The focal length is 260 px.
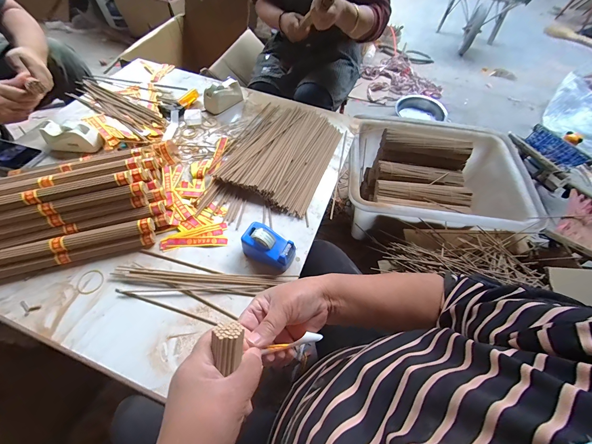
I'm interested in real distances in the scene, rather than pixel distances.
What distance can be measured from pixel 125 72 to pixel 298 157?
68.4 cm

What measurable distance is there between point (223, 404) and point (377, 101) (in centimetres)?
168.2

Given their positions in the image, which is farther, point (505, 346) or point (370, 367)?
point (370, 367)

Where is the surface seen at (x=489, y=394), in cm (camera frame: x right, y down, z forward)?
(12.9, 11.5, 17.3)

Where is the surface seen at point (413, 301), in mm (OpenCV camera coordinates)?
(143, 98, 318)

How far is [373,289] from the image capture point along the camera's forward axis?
325 mm

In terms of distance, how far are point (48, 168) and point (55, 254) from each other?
0.224 meters

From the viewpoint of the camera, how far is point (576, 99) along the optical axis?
1.427 m

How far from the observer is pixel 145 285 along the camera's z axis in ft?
1.559

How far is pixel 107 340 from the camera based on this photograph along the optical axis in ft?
1.401

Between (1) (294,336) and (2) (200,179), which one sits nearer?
(1) (294,336)

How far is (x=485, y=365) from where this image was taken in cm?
19.2

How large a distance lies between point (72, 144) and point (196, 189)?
12.93 inches

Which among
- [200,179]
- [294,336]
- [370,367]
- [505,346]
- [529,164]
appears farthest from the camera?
[529,164]

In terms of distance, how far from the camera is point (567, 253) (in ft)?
2.270

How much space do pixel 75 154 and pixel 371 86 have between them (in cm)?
150.0

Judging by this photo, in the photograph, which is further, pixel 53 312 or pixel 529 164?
pixel 529 164

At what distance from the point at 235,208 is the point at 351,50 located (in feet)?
2.604

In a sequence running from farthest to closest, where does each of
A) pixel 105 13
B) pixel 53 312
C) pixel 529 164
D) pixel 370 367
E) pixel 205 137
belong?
pixel 105 13 > pixel 529 164 > pixel 205 137 > pixel 53 312 > pixel 370 367

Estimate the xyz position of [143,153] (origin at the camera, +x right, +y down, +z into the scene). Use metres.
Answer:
(-0.353, -0.157, 0.602)

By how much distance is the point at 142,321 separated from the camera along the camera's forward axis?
0.444 m

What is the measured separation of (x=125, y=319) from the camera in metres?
0.445

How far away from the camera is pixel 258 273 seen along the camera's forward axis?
0.507 meters
